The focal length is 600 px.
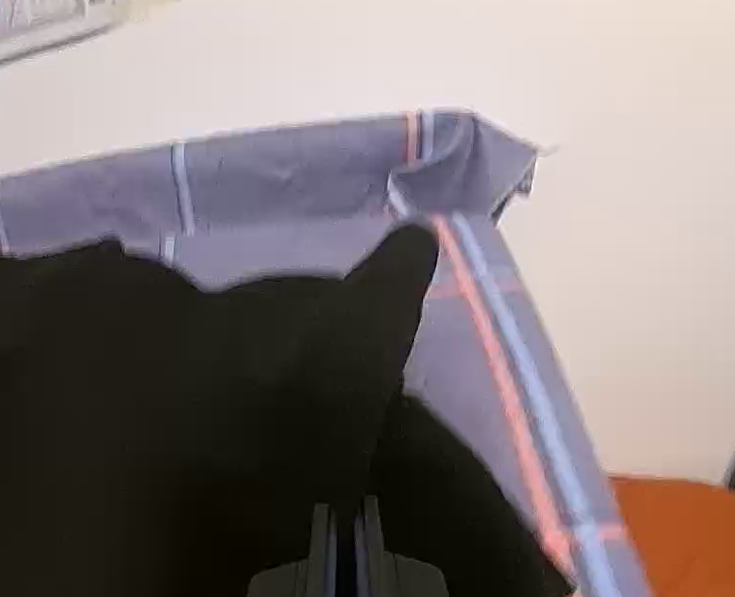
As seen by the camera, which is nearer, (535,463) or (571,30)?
(535,463)

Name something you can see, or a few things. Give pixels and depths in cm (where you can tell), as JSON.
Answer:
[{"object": "black garment", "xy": [66, 439]}, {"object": "orange cloth", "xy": [687, 565], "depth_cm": 56.1}]

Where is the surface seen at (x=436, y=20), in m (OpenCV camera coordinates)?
(0.042, -0.166, 0.327)

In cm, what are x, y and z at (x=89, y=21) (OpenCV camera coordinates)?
(-17.8, -19.0, 33.5)

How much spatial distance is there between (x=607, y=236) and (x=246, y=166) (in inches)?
10.34

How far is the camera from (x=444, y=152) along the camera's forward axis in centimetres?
36.8

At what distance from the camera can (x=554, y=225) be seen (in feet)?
1.362

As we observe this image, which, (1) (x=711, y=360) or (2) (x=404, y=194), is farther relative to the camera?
(1) (x=711, y=360)

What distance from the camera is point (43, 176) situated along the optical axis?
0.366m

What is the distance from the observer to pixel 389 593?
0.083 m

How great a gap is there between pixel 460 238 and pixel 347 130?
97 millimetres

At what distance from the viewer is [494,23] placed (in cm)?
32.8

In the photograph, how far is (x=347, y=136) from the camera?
36.7 cm

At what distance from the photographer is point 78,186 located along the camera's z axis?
37.2cm

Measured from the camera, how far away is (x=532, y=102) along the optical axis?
1.181 ft

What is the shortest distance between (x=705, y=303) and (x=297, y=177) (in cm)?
35.9

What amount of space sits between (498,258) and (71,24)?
1.041 ft
